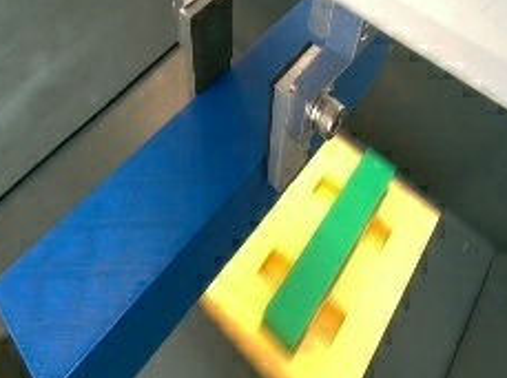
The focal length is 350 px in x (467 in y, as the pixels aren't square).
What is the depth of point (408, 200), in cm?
41.1
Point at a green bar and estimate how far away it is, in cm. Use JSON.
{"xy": [324, 253], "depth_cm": 35.3}
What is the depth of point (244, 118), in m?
0.137
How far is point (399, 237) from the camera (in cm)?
38.9
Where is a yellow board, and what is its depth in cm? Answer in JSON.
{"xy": [404, 266], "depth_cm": 37.4}
